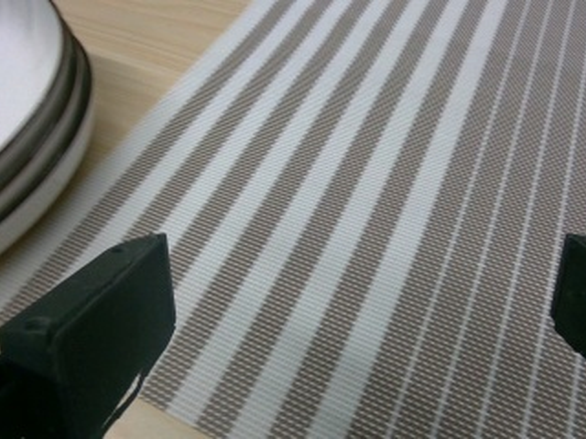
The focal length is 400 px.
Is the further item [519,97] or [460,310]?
[519,97]

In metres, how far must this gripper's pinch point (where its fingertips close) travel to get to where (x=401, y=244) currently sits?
0.052

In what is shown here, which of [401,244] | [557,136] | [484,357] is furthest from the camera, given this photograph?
[557,136]

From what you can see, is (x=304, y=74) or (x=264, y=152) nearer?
(x=264, y=152)

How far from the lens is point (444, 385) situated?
0.128m

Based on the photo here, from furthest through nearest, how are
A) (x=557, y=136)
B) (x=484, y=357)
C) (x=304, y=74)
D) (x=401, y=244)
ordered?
(x=304, y=74) > (x=557, y=136) > (x=401, y=244) > (x=484, y=357)

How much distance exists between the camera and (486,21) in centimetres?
22.6

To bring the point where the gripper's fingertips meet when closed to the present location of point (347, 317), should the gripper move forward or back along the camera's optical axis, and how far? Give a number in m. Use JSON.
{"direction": "forward", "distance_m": 0.032}

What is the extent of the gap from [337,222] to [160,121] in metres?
0.108

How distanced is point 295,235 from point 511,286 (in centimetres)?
8.6

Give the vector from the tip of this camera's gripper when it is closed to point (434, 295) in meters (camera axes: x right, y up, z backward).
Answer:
(0.035, -0.020, -0.033)

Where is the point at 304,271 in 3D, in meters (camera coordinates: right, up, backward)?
(0.005, -0.020, -0.155)

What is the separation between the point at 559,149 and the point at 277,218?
13.3cm

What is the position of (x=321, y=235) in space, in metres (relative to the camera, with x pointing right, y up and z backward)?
(0.012, -0.006, -0.163)

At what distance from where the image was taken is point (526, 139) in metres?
0.178

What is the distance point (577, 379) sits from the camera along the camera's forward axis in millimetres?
124

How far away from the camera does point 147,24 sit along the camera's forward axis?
25.5 centimetres

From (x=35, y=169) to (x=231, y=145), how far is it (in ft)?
0.258

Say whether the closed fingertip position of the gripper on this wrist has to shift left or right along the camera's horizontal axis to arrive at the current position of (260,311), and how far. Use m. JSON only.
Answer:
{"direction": "left", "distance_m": 0.030}

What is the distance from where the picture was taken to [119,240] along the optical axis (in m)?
0.172

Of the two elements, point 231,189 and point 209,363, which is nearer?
point 209,363

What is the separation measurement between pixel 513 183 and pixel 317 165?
87 mm

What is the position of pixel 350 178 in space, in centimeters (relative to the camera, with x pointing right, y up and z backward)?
(2.6, 1.8, -17.6)

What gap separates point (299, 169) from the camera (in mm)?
182

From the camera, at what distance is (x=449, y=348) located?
0.439 feet

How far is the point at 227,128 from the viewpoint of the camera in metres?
0.200

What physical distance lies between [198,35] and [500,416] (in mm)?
246
